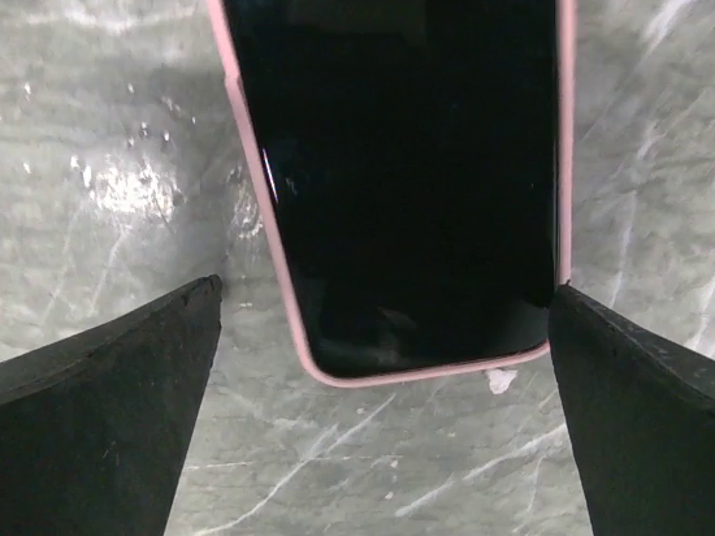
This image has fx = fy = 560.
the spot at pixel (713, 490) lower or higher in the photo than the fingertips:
lower
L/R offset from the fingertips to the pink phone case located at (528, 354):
42 mm right
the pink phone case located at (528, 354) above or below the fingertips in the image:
below
